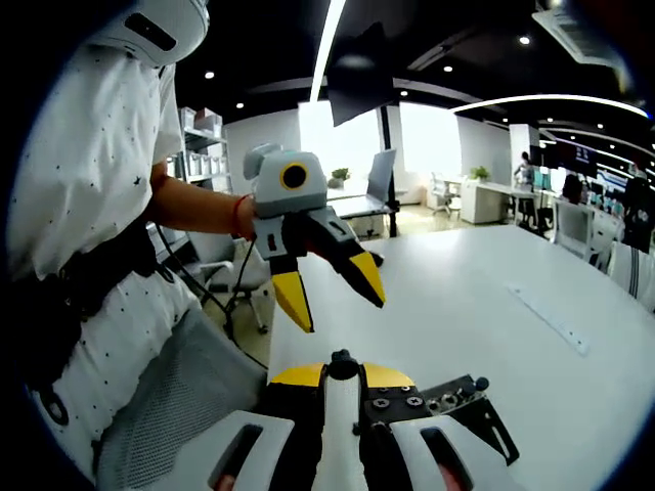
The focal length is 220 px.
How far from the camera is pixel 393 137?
4006 millimetres

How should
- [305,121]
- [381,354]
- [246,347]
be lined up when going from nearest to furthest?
[381,354]
[246,347]
[305,121]

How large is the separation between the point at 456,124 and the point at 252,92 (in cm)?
450.0

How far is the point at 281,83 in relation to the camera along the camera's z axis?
8.629ft

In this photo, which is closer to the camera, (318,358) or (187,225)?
(187,225)

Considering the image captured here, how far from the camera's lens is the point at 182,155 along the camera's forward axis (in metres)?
1.333

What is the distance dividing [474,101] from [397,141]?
2213mm

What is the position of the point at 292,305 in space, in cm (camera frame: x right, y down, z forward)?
(-3.6, 3.5, 16.7)

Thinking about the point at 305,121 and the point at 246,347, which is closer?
the point at 246,347

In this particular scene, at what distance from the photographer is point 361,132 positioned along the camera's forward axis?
3.766 meters

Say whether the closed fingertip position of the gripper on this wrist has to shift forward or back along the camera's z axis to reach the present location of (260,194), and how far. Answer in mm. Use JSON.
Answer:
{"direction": "forward", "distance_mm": 60}

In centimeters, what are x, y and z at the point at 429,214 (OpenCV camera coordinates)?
(181.5, -92.5, 397.5)

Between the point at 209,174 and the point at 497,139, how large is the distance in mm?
6469

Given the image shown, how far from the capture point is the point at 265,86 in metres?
2.613

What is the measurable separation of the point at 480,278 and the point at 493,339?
0.238m

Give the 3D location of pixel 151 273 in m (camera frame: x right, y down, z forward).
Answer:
(-0.214, 0.015, 0.182)

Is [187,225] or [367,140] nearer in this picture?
[187,225]

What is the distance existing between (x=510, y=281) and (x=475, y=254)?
195 millimetres

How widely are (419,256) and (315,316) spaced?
404 mm

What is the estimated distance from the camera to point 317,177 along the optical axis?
7.75 inches

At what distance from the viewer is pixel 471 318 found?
378 millimetres

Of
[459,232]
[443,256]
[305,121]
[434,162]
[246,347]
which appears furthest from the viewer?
[434,162]

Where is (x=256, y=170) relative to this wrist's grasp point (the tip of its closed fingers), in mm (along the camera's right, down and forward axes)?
(-83, -150, 62)

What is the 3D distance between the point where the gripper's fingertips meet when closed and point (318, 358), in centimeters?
24.3

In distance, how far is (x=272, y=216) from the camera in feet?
0.682

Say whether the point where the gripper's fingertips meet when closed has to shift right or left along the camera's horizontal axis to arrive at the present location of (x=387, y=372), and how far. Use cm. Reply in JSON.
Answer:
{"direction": "right", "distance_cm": 2.0}

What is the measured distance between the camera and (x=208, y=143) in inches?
89.65
